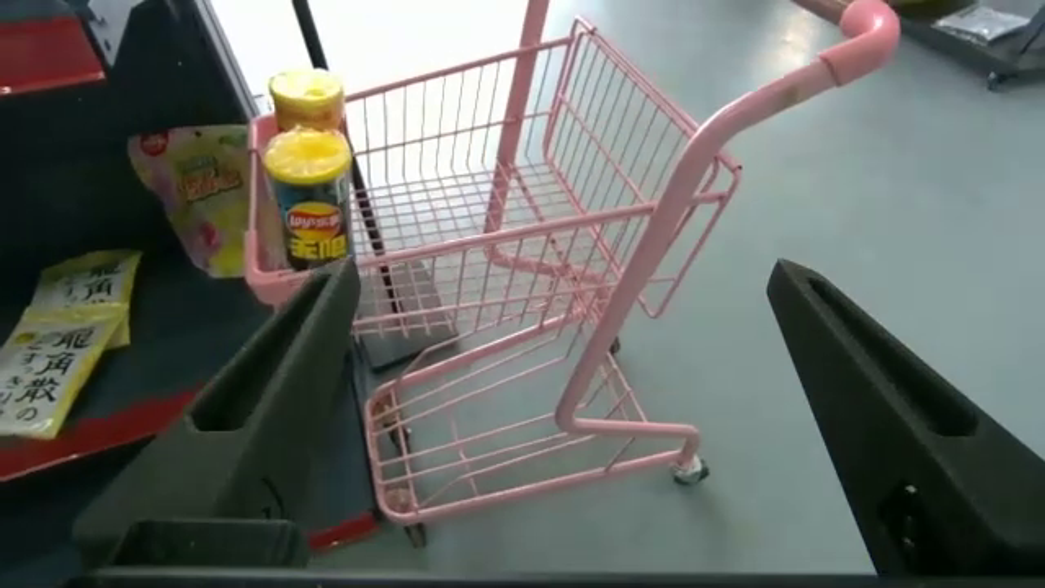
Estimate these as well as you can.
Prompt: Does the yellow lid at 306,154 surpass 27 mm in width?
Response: yes

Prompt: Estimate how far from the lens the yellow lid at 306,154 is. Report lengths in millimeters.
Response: approximately 428 mm

